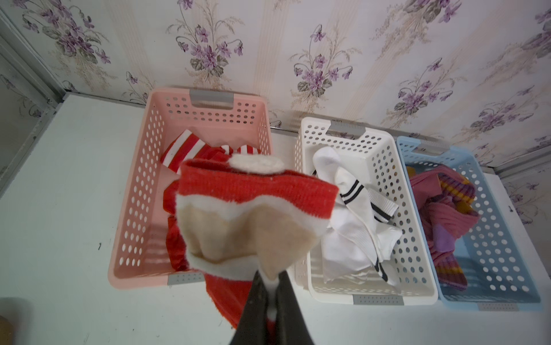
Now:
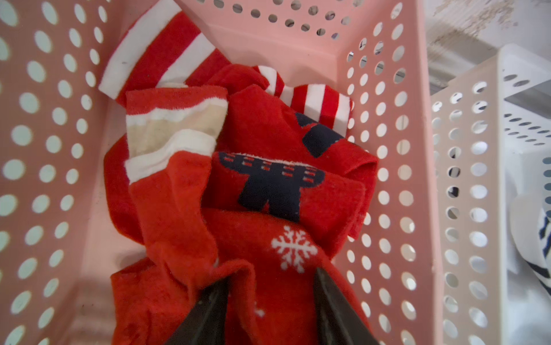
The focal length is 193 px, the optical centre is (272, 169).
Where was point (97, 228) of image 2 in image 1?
[157, 205]
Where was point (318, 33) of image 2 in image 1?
[244, 122]
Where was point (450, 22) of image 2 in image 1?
[299, 110]
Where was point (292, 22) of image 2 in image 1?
[232, 120]
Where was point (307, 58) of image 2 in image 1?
[242, 132]
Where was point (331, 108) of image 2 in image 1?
[249, 148]
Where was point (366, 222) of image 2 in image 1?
hidden
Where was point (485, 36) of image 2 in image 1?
[317, 112]
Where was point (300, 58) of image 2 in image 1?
[239, 132]
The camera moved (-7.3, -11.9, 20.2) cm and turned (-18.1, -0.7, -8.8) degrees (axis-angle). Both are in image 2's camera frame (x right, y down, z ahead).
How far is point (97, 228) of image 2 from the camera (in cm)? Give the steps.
Same point in image 1: (157, 205)
Lens distortion: small
Without the rotation = (157, 205) rotated by (18.1, 0.7, 8.8) degrees = (160, 126)
Shift in y = 126 − 228 = -102 px
Pixels from centre = 126 − 169 = -43 px
Depth = (focal length × move down − pixels from centre × move ahead) ÷ shift = (193 × (-11.9) − (-43) × 20.2) ÷ (-102) = (-2296.7 − (-868.6)) ÷ (-102) = -1428.1 ÷ (-102) = 14.0 cm
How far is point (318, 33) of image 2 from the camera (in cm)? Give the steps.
Same point in image 1: (244, 122)
Lens distortion: small, but non-square pixels can throw off triangulation
Depth by eye ≈ 17.5 cm
